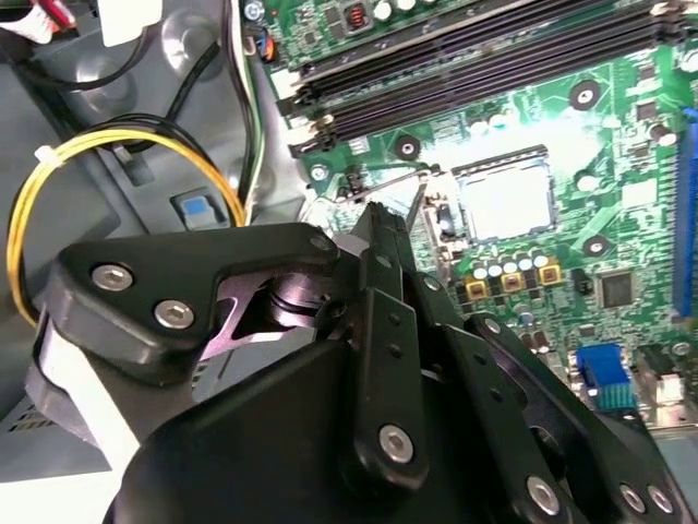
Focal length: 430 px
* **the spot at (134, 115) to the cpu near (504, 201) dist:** 15.9cm
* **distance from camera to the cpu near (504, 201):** 20.0cm
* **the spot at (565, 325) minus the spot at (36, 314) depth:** 6.9cm
